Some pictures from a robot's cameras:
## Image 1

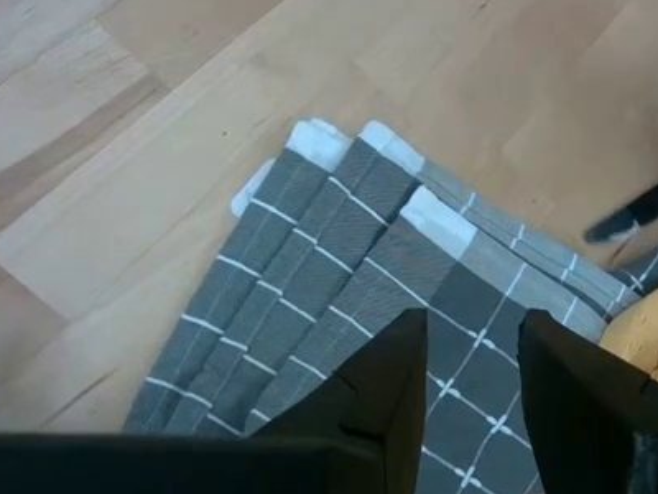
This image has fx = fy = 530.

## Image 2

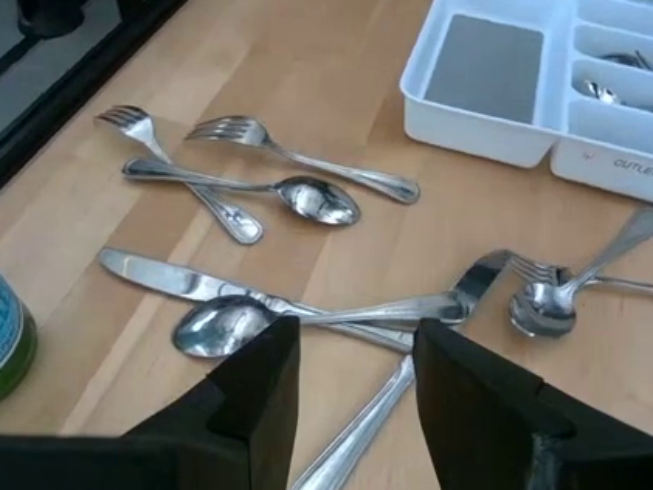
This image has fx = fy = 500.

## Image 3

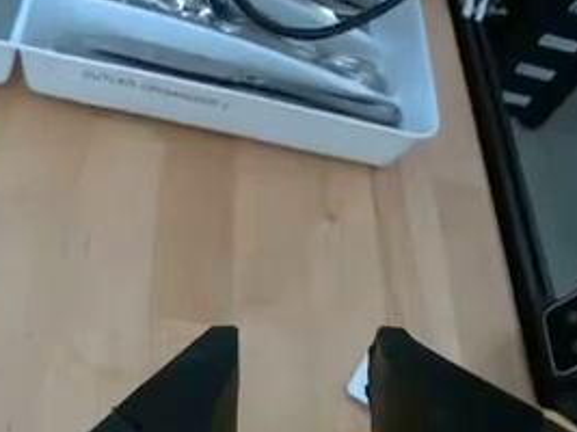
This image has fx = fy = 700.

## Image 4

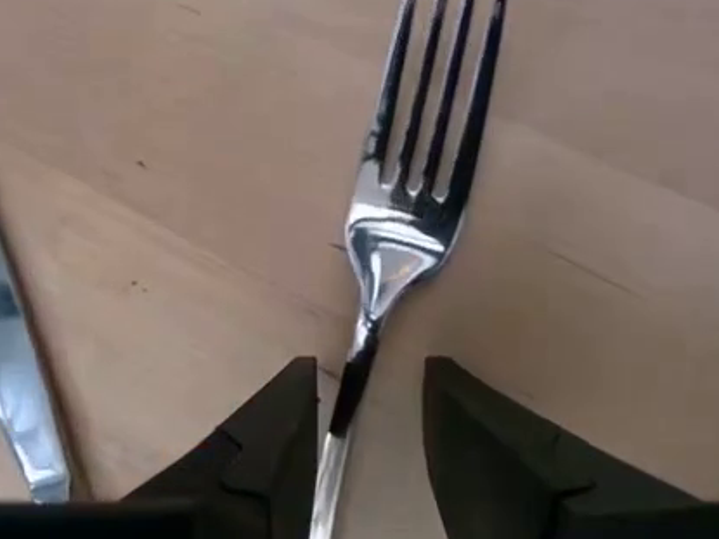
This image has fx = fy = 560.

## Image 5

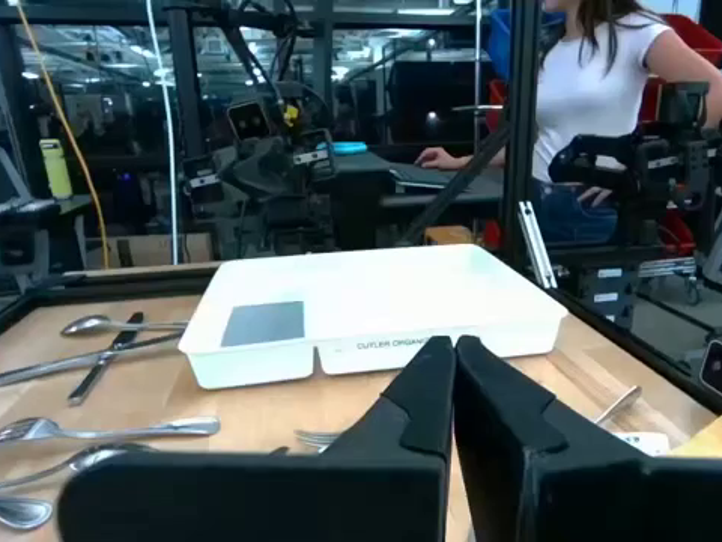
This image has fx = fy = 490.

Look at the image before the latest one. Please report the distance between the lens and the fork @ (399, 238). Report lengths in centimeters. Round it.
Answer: 10 cm
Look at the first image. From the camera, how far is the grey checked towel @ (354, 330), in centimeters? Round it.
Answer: 27 cm
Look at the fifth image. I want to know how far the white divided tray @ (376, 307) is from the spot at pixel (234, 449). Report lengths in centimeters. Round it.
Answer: 30 cm
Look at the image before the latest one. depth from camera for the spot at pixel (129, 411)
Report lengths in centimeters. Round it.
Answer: 11 cm
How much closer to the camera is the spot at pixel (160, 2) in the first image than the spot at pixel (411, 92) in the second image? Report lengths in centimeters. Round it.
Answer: 14 cm
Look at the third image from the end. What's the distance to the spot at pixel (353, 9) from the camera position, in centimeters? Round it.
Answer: 56 cm
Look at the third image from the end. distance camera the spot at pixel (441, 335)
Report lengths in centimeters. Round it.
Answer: 42 cm
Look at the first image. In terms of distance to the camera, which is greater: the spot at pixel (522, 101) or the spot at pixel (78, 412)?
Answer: the spot at pixel (522, 101)
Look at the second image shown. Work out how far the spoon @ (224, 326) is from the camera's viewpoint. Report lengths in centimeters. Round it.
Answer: 30 cm
